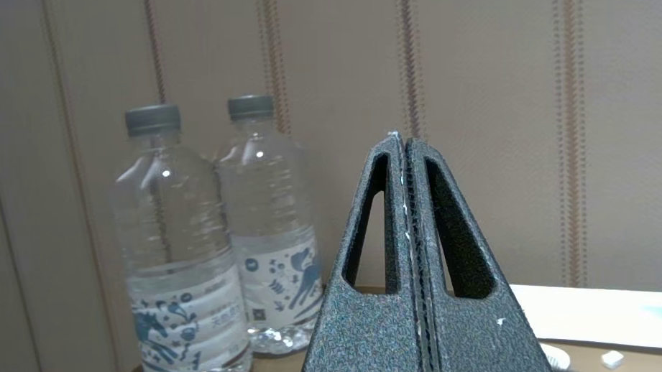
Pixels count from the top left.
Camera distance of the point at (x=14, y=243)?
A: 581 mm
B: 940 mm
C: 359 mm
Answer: A
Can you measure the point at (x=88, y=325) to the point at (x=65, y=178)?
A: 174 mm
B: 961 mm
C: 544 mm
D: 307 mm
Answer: A
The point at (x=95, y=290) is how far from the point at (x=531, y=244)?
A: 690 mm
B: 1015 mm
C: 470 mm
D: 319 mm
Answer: C
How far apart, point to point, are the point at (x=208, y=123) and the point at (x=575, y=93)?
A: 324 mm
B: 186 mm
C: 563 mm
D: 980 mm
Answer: A
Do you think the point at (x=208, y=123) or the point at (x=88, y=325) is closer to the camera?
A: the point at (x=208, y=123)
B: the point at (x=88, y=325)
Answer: A
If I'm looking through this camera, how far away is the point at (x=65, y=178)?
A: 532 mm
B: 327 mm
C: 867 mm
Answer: A
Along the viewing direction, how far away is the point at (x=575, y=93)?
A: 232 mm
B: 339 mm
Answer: B
